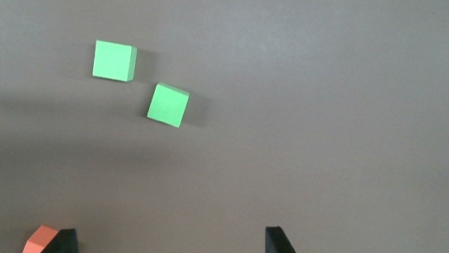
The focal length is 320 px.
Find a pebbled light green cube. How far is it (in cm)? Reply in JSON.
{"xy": [115, 58], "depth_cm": 54.1}
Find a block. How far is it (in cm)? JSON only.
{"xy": [44, 234], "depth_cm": 62.8}
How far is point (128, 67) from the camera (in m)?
0.545
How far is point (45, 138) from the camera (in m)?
0.627
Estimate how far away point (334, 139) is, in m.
0.618
